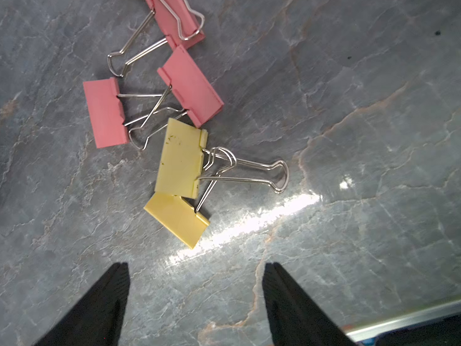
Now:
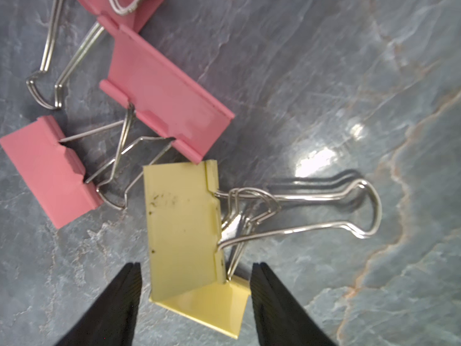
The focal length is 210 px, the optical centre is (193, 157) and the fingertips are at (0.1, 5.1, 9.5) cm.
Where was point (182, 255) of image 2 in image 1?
[176, 173]
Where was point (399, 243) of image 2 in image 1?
[298, 208]
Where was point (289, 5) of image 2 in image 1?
[262, 62]
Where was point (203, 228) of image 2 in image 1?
[191, 165]
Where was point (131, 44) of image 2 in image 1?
[182, 54]
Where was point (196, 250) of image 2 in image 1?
[185, 174]
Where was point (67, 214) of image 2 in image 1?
[106, 141]
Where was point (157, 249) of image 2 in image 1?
[164, 163]
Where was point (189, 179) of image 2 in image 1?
[191, 135]
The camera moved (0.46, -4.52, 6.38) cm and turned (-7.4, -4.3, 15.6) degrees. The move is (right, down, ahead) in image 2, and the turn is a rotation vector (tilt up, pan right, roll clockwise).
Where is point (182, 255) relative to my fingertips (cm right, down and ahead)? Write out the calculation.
Same point in image 1: (176, 173)
Lens distortion: small
With the camera's turn undone = (176, 173) rotated by (7.4, 4.3, -15.6) degrees = (193, 148)
Disparity in y = 148 - 255 = -107 px
Pixels from centre = 148 - 157 = -9 px
Depth = (focal length · move down - pixels from centre · move ahead) / disparity = (210 · (-4.52) - (-9) · 6.38) / (-107) = (-949.2 - (-57.42)) / (-107) = -891.78 / (-107) = 8.3 cm
Right of the camera ≈ -0.4 cm
Down from the camera ≈ 3.6 cm
From the fingertips = (right, down, depth) - fingertips = (-0.4, 3.6, 8.3) - (0.1, 5.1, 9.5) = (-0.5, -1.5, -1.2) cm
Between the fingers? no
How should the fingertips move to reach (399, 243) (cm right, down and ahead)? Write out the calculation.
Same point in image 1: (298, 208)
Lens distortion: small
With the camera's turn undone = (298, 208) rotated by (7.4, 4.3, -15.6) degrees = (323, 149)
Disparity in y = 149 - 243 = -94 px
Pixels from centre = 149 - 157 = -8 px
Depth = (focal length · move down - pixels from centre · move ahead) / disparity = (210 · (-4.52) - (-8) · 6.38) / (-94) = (-949.2 - (-51.04)) / (-94) = -898.16 / (-94) = 9.6 cm
Right of the camera ≈ 9.4 cm
Down from the camera ≈ 3.7 cm
From the fingertips = (right, down, depth) - fingertips = (9.4, 3.7, 9.6) - (0.1, 5.1, 9.5) = (9.3, -1.4, 0.1) cm
Between the fingers? no
